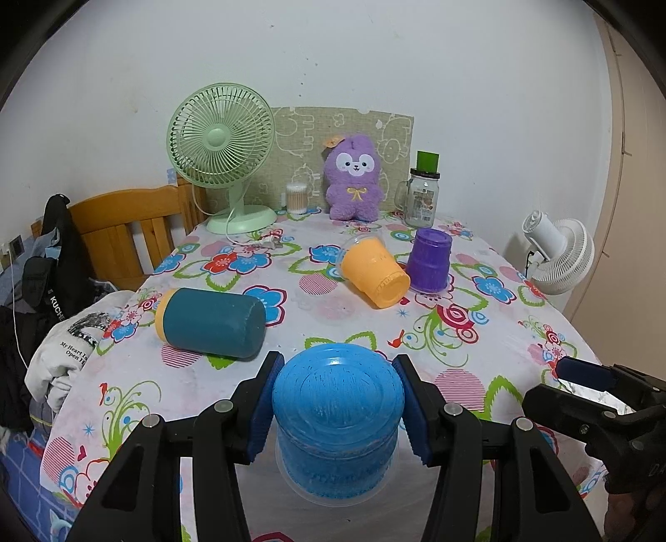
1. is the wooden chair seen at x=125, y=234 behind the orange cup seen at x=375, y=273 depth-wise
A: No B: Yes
B
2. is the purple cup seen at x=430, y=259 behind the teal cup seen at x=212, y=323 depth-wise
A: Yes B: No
A
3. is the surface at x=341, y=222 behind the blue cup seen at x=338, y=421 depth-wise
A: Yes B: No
A
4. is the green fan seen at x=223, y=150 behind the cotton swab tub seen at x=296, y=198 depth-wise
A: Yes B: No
B
